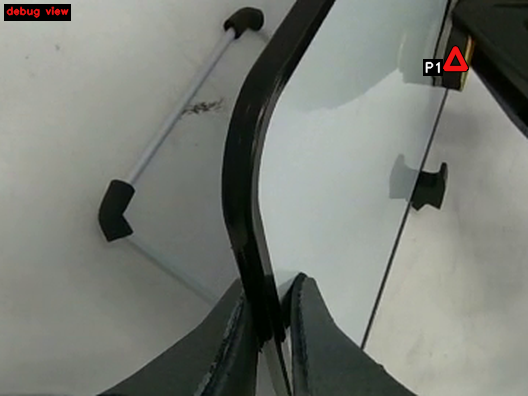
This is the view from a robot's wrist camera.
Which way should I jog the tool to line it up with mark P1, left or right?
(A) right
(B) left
A
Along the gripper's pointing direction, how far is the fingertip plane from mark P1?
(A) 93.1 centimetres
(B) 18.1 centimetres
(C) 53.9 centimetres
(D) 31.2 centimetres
B
